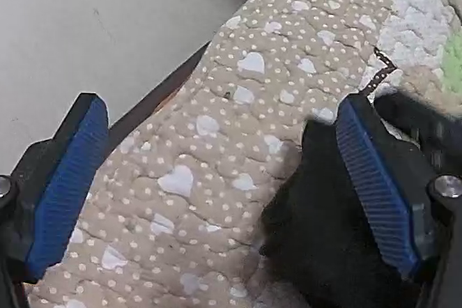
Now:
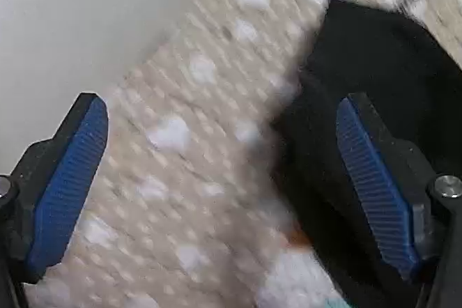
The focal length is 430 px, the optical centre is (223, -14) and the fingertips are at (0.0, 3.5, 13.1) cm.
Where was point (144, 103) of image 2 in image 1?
[155, 152]
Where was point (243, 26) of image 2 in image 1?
[242, 89]
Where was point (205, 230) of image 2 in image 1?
[205, 262]
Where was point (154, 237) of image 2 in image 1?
[162, 267]
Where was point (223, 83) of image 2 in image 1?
[223, 139]
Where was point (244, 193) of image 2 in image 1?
[239, 232]
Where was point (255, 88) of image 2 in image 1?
[250, 144]
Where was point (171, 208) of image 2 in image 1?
[177, 242]
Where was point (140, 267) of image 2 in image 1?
[149, 292]
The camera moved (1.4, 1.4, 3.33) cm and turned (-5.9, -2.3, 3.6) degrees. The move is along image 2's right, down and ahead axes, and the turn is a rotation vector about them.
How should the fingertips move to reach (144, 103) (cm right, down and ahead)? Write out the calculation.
In image 1: (155, 152)
Lens distortion: noticeable, but triangulation still works here
Without the rotation = (155, 152) rotated by (5.9, 2.3, -3.6) degrees = (183, 105)
Shift in x = 183 - 144 = 39 px
Pixels from centre = 183 - 223 = -40 px
Depth = (focal length * move right - pixels from centre * move ahead) / shift = (430 * 1.4 - (-40) * 3.33) / 39 = (602 - (-133.2)) / 39 = 735.2 / 39 = 18.9 cm
Right of the camera: about -3.6 cm
Down from the camera: about 5.3 cm
From the fingertips = (right, down, depth) - fingertips = (-3.6, 5.3, 18.9) - (0.0, 3.5, 13.1) = (-3.6, 1.8, 5.8) cm
Between the fingers? no
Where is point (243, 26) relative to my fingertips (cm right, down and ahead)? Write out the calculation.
In image 1: (242, 89)
Lens distortion: small
Without the rotation = (242, 89) rotated by (5.9, 2.3, -3.6) degrees = (264, 41)
Shift in x = 264 - 243 = 21 px
Pixels from centre = 264 - 223 = 41 px
Depth = (focal length * move right - pixels from centre * move ahead) / shift = (430 * 1.4 - 41 * 3.33) / 21 = (602 - 136.53) / 21 = 465.47 / 21 = 22.2 cm
Right of the camera = (x - centre x) * depth / focal length = (243 - 223) * 22.2 / 430 = 1.0 cm
Down from the camera = (y - centre y) * depth / focal length = (26 - (-14)) * 22.2 / 430 = 2.1 cm
From the fingertips = (right, down, depth) - fingertips = (1.0, 2.1, 22.2) - (0.0, 3.5, 13.1) = (1.0, -1.4, 9.1) cm
Between the fingers? no
